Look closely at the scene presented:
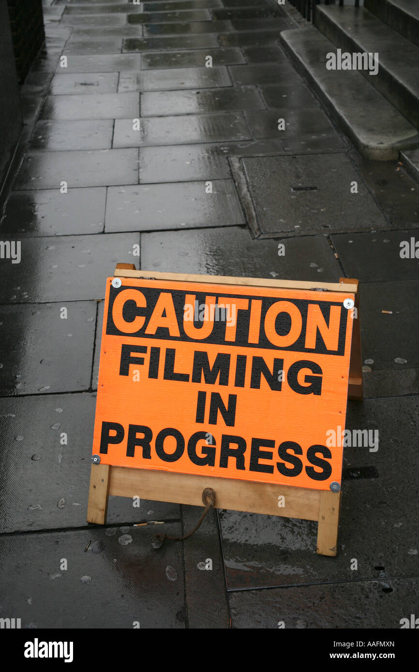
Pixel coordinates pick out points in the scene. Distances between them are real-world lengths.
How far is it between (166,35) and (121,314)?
411 inches

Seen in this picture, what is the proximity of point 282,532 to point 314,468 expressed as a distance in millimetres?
477

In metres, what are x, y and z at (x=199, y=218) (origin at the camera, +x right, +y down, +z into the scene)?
(-0.10, -1.12, 6.12)

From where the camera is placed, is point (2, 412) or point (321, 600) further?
point (2, 412)

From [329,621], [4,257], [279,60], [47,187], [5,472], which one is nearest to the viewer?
[329,621]

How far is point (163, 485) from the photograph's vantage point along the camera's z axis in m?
3.09

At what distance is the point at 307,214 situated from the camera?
6043 millimetres

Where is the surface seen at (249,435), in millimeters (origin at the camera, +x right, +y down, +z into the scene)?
(189, 468, 2998)

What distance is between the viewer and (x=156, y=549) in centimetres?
312

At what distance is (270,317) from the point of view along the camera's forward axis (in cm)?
298

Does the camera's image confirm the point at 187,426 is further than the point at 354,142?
No

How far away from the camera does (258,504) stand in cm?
301

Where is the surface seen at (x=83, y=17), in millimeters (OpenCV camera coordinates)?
(-2655, -6721, 13469)

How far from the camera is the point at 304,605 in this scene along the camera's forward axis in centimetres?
285

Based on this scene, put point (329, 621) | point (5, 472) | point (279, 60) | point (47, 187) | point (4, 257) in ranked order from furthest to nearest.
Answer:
point (279, 60), point (47, 187), point (4, 257), point (5, 472), point (329, 621)

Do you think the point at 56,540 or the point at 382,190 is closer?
the point at 56,540

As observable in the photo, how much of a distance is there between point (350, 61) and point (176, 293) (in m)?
7.29

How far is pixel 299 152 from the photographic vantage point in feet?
23.9

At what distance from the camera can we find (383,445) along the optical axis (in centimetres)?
362

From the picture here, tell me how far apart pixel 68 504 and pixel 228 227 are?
131 inches

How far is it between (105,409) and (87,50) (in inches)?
392

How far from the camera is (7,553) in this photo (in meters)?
3.12

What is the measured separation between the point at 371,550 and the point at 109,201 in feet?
15.0
